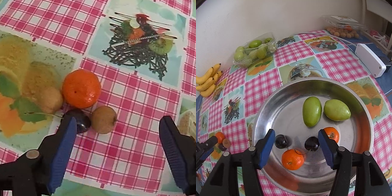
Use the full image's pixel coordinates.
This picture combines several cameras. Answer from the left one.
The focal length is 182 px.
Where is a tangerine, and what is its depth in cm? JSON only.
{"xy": [81, 88], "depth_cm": 15.9}
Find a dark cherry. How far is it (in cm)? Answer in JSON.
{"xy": [81, 121], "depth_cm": 15.9}
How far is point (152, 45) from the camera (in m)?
0.227
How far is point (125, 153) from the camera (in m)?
0.176
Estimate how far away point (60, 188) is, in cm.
14.8
